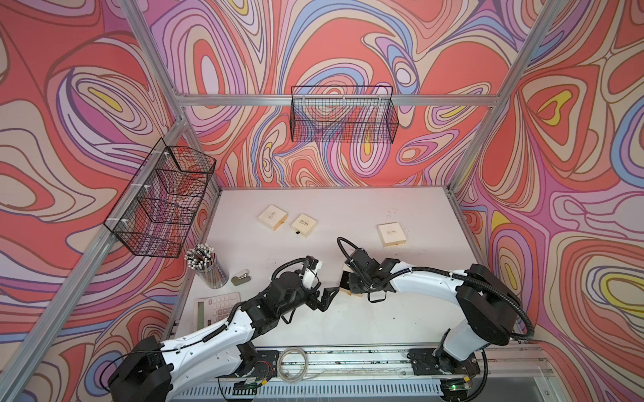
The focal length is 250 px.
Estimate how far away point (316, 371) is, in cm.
73.9
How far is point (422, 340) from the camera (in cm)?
81.2
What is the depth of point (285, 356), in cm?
76.4
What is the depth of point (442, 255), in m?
0.991
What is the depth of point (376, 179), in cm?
123.3
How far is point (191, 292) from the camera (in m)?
0.891
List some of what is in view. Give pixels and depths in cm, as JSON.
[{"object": "small cream jewelry box", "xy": [303, 224], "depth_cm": 104.3}, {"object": "cream jewelry box", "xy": [273, 216], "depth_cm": 106.5}, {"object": "clear cup of pens", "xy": [203, 260], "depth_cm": 77.6}, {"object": "coiled clear cable", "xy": [303, 355], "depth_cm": 74.7}]
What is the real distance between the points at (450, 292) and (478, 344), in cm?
16.5
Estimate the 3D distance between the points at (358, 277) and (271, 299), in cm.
30.6
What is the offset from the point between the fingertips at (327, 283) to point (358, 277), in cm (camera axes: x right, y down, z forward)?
10.0, -1.5, 1.3
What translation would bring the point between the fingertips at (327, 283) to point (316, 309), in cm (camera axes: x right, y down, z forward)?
-3.3, 4.9, -8.7
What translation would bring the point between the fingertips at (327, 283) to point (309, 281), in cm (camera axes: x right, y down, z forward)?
-5.5, -3.1, -9.4
